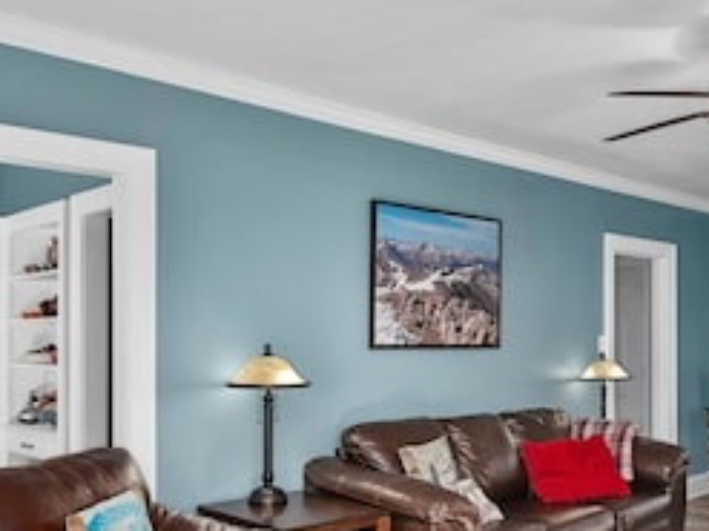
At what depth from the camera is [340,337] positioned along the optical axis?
15.2ft

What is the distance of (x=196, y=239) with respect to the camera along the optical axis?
404 cm

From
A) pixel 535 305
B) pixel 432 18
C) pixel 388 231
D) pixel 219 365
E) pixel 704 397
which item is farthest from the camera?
pixel 704 397

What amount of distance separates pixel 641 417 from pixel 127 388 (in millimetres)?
4881

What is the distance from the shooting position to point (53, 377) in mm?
5703

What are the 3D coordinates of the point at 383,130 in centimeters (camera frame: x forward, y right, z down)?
(493, 17, -72)

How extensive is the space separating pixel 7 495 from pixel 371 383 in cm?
248

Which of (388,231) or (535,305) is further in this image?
(535,305)

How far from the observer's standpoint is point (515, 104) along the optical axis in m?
4.61

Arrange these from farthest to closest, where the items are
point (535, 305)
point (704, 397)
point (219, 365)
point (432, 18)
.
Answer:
point (704, 397), point (535, 305), point (219, 365), point (432, 18)

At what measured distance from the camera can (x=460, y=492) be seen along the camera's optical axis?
13.6 feet

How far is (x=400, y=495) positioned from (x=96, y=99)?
2.10 m

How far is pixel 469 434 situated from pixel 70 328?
7.32ft

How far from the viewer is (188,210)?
13.2 ft

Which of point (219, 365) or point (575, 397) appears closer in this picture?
point (219, 365)

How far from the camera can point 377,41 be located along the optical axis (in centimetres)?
370

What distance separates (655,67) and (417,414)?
7.52 ft

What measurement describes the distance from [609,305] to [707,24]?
3377 millimetres

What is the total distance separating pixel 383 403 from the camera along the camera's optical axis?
4857 mm

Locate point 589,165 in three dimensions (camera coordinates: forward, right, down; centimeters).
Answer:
(607, 163, -67)

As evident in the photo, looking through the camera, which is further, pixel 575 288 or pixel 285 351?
pixel 575 288

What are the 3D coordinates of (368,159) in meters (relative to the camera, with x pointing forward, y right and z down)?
(4.88, 0.09, -0.56)

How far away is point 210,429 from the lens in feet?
13.2
